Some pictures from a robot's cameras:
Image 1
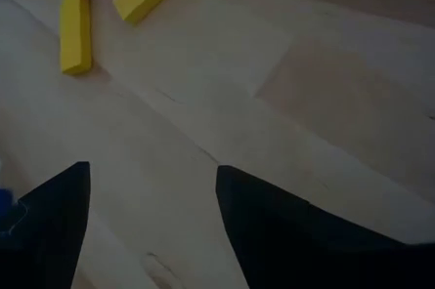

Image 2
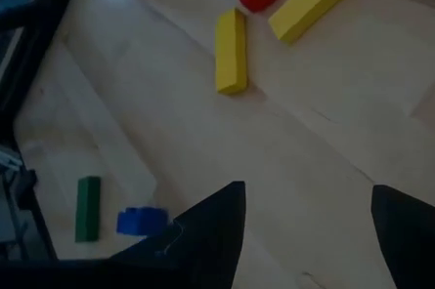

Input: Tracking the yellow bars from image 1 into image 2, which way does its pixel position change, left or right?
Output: right
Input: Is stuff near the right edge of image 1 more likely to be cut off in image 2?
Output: yes
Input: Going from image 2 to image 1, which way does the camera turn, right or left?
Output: right
